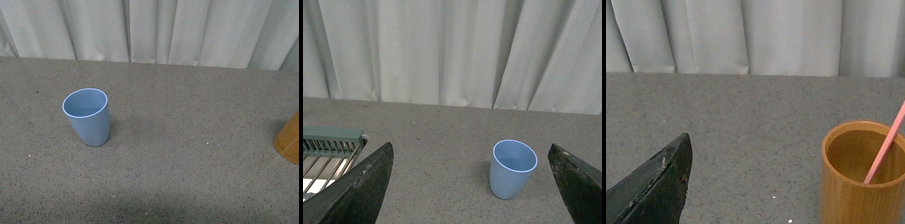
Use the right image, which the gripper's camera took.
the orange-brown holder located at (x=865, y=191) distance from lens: 0.28 m.
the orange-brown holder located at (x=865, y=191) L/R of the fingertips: Right.
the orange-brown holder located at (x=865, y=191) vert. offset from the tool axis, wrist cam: Down: 0.16 m.
